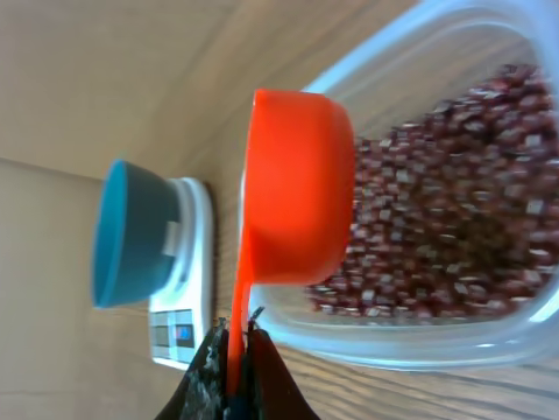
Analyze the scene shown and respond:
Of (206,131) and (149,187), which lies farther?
(206,131)

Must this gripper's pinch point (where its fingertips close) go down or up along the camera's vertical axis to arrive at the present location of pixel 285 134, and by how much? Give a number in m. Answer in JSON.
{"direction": "up", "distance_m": 0.054}

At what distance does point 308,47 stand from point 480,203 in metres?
0.22

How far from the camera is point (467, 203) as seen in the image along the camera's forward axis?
158 millimetres

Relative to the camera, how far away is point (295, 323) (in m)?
0.18

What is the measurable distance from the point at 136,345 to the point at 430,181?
0.56 meters

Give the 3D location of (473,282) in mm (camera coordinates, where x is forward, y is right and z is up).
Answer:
(150, 73, -28)

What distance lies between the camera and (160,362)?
453mm

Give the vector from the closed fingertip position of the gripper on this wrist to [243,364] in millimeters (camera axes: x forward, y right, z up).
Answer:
(-21, 1, 4)

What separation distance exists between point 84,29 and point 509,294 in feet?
1.92

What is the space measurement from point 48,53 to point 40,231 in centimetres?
64.1

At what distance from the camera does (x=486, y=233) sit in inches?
5.90

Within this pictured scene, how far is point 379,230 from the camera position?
0.614 ft

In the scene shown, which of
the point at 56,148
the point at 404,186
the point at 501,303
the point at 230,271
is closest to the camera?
the point at 501,303

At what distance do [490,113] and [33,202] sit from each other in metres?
1.15

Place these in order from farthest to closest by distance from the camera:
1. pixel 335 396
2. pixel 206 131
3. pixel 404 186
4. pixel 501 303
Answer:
pixel 206 131 > pixel 335 396 > pixel 404 186 > pixel 501 303

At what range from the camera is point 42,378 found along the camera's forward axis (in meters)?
0.97

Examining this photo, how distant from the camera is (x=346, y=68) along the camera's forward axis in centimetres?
16.0

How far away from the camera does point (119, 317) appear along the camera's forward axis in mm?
710

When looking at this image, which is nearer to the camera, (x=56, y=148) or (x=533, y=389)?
(x=533, y=389)

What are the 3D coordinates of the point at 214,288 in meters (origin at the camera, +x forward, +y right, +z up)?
(0.392, -0.068, -0.082)

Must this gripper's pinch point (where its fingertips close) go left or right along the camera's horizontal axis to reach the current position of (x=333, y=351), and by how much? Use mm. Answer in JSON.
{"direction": "right", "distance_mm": 29}

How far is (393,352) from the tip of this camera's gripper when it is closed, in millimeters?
56

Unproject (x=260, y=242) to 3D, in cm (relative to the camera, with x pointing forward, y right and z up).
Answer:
(9.4, -0.5, -0.8)

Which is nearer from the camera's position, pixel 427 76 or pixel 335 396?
pixel 427 76

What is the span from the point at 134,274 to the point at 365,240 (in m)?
0.25

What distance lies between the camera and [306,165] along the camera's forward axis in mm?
96
